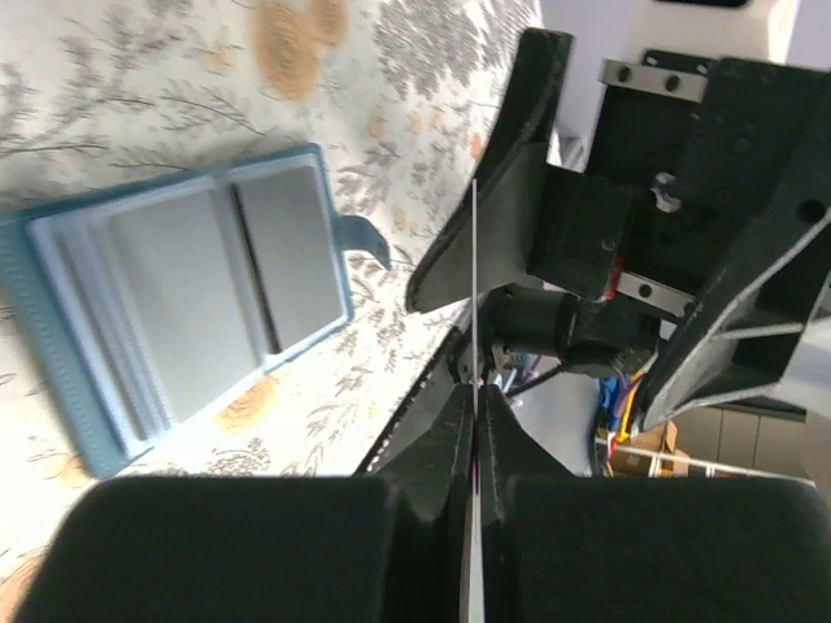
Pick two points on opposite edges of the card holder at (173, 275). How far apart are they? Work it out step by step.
True span ≈ 15.5 cm
Opposite edges: (37, 351), (338, 215)
Span in the image = √((338 − 37)² + (351 − 215)²) = 330 px
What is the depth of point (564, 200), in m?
0.236
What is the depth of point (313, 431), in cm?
32.5
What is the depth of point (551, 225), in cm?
24.0
